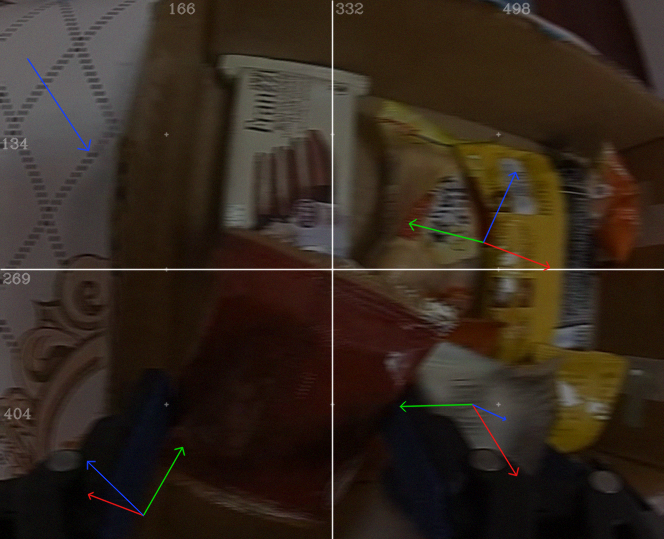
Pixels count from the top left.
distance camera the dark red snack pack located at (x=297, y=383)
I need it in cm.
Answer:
~10.7 cm
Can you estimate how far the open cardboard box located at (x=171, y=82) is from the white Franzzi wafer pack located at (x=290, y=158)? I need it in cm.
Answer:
~7.6 cm
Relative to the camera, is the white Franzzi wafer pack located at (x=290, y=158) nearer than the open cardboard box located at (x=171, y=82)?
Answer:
No
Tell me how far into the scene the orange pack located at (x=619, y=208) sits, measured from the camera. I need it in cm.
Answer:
~25.7 cm
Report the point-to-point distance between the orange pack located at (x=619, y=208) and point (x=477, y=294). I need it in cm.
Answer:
~13.0 cm
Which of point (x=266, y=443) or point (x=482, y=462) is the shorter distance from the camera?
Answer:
Point (x=482, y=462)
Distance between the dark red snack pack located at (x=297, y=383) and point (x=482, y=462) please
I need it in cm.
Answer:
~5.0 cm
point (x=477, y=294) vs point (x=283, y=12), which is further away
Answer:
Point (x=477, y=294)
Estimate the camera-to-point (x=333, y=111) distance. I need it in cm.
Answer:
~22.2 cm
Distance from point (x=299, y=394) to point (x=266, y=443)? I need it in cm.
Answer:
~1.8 cm
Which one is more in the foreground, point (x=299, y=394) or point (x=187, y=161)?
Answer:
Point (x=299, y=394)
